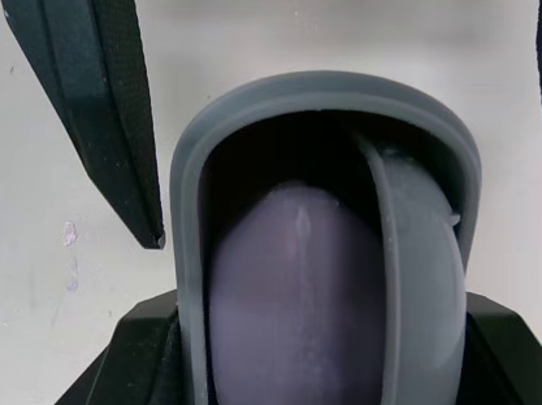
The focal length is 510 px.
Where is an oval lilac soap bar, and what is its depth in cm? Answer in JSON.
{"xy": [298, 301], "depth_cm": 6.0}
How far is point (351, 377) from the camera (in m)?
0.061
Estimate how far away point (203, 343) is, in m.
0.070
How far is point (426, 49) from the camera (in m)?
0.134
